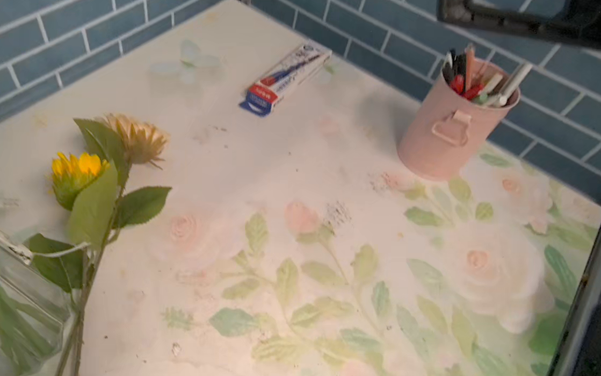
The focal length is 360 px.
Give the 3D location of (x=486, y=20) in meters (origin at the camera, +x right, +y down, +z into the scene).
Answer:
(0.086, -0.074, 0.209)

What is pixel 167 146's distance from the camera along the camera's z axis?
0.484 m

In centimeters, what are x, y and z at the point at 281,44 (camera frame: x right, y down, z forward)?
(-4.1, -23.2, 67.8)

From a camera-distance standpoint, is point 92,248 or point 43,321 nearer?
point 43,321

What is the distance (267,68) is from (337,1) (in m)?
0.197

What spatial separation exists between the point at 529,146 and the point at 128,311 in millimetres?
648

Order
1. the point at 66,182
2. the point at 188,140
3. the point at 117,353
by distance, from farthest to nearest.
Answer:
the point at 188,140 → the point at 66,182 → the point at 117,353

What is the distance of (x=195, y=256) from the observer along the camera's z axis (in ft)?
1.309

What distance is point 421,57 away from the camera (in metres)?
0.701

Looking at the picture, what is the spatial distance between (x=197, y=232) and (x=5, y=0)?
366 mm

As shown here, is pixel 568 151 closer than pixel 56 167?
No

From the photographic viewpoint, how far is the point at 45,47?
48.7 cm

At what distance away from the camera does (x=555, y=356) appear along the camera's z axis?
447 millimetres

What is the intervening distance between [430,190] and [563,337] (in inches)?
8.40

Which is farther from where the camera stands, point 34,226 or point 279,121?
point 279,121

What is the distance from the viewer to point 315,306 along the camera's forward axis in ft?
1.321

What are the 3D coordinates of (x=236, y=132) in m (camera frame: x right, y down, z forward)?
(-0.098, -0.074, 0.531)

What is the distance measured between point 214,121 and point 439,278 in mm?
356

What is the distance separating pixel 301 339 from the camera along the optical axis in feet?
1.238

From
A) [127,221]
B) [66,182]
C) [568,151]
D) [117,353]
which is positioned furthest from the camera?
[568,151]

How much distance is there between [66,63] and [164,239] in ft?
1.114

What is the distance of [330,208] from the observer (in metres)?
0.489

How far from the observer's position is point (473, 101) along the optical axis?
1.717ft
